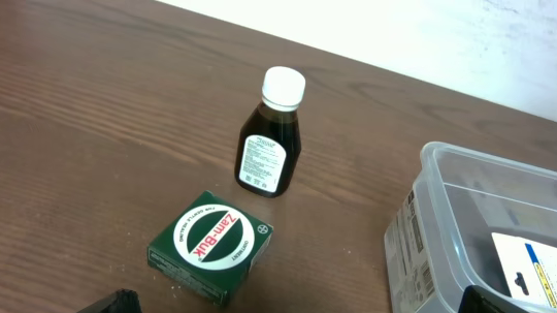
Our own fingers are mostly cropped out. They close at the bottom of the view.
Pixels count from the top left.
> 200 mm forward along the gripper axis — would that still leave it short of the dark green Bayer box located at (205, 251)?
No.
> The white cap: how do the jaws need to move on all three axes to get there? Give it in millimeters.
6 mm to the left, 32 mm up, 178 mm forward.
> I need to center on the dark green Bayer box. Shift left or right?
Left.
